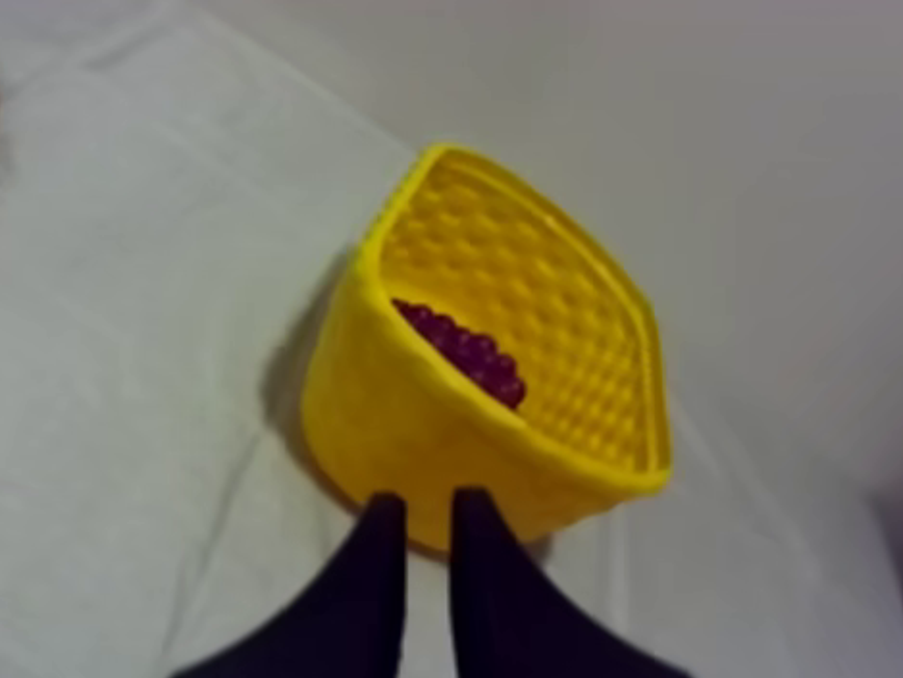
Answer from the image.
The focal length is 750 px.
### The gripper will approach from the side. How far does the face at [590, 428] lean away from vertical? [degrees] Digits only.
12

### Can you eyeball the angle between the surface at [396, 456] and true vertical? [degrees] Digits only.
7

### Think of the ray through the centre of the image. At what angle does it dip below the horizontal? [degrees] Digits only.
33

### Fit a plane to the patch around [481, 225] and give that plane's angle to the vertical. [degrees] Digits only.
4

